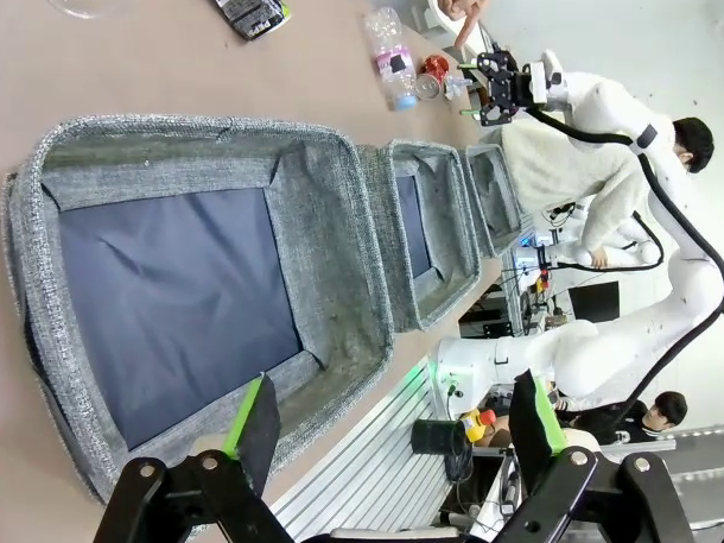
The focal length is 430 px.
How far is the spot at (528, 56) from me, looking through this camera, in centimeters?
Roughly 311.4 cm.
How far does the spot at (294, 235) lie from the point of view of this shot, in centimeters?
Roughly 41.2 cm.
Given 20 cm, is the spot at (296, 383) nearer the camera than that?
No.
